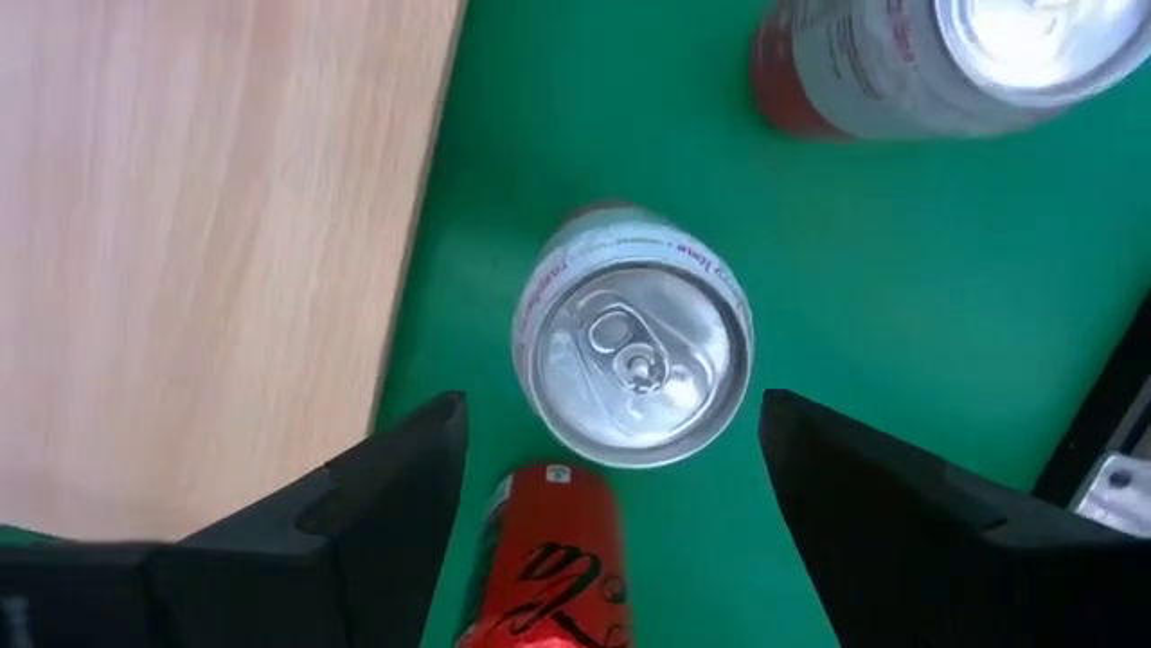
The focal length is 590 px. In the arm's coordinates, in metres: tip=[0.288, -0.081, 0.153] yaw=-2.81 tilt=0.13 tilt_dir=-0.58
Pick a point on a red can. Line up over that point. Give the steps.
Red can: at (549, 585)
Spot straight below the gripper: (626, 361)
Error right in the picture ≈ -0.025 m
Error up in the picture ≈ -0.094 m
Picture right, in the arm's axes = (cos(yaw), sin(yaw)) = (cos(-2.81), sin(-2.81)) = (-0.946, -0.326)
Picture up, in the arm's axes = (-sin(yaw), cos(yaw)) = (0.326, -0.946)
Move = error right × picture right + error up × picture up = -0.025 × (-0.946, -0.326) + (-0.094) × (0.326, -0.946) = (-0.007, 0.097) m
New position = tip + move = (0.288, -0.081) + (-0.007, 0.097) = (0.281, 0.016) m
Distance to move = √((-0.007)² + 0.097²) = 0.097 m
Lined up before the move (within 0.02 m)? 0.097 ≥ 0.02, so no
